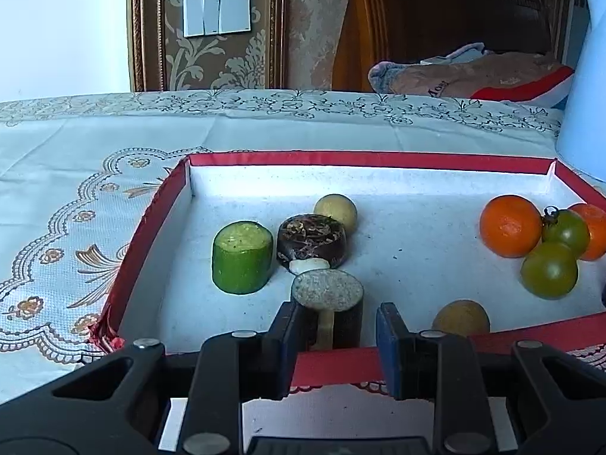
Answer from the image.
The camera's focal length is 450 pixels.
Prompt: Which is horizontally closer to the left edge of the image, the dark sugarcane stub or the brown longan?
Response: The dark sugarcane stub

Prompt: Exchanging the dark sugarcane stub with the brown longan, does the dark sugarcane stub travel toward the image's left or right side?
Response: Right

